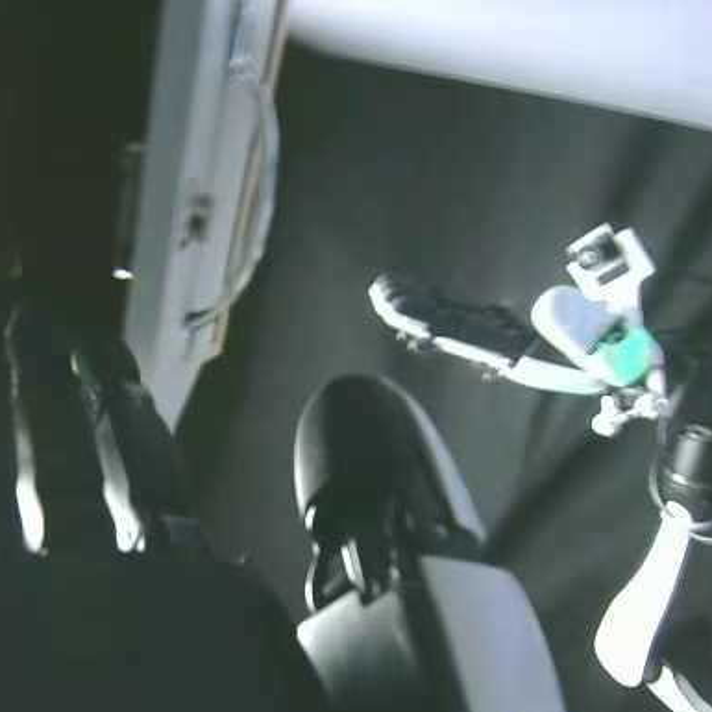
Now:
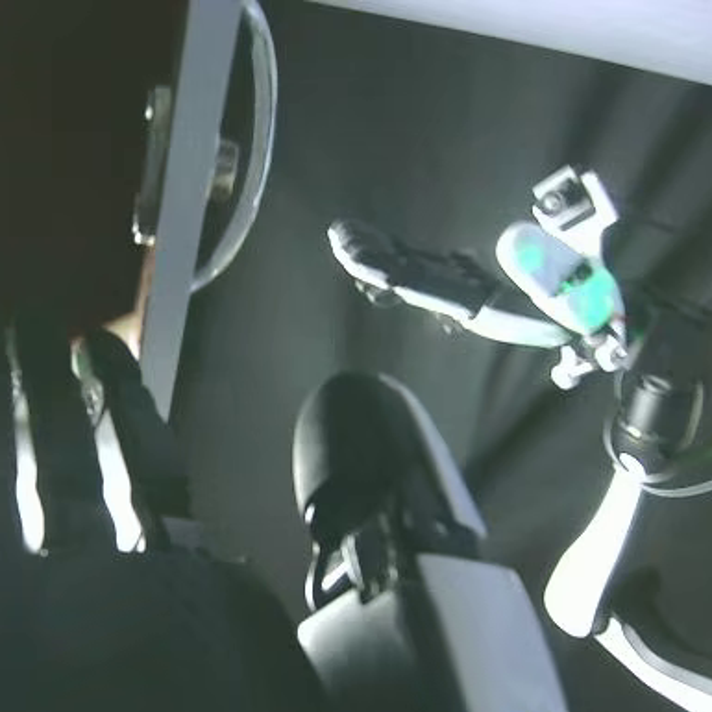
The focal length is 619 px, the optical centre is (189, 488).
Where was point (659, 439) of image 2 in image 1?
[704, 486]
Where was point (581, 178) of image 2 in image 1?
[618, 233]
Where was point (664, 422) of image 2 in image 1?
[709, 469]
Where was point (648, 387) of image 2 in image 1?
[691, 435]
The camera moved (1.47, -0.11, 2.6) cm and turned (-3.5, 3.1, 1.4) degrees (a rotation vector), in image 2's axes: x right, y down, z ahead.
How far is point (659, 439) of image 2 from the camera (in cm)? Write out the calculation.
In image 1: (704, 486)
Lens distortion: too large to triangulate
Depth by eye ≈ 50.2 cm
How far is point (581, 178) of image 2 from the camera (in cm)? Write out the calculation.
In image 1: (618, 233)
Lens distortion: too large to triangulate
Depth by eye ≈ 53.3 cm
